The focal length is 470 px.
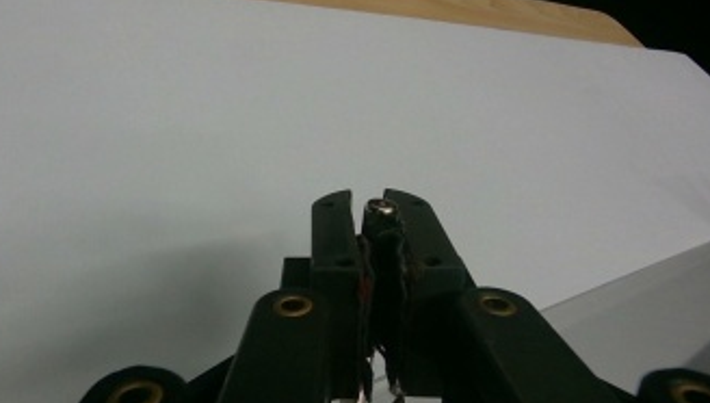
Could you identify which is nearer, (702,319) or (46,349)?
(46,349)

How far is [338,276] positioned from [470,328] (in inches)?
0.91

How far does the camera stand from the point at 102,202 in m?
0.131

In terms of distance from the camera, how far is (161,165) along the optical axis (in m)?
0.147

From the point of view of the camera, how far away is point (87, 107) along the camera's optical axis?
14.8 cm

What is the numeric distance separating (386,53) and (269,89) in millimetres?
86

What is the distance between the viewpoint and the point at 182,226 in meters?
0.138

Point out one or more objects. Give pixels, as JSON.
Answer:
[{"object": "metal pin", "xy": [384, 211]}]

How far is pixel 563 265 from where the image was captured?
207mm

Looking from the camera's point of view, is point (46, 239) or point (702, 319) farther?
point (702, 319)

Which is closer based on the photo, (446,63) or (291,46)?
(291,46)

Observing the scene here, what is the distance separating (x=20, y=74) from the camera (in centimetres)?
14.4

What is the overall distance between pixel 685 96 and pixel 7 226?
49.7cm

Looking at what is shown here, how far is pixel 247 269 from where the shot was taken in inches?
5.46

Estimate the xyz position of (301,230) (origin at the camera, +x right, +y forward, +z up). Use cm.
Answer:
(-1.8, 15.7, -1.0)

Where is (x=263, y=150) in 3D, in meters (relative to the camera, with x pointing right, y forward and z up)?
(-0.034, 0.171, 0.019)

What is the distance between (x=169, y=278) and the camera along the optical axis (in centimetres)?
12.6

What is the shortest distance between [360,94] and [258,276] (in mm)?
113
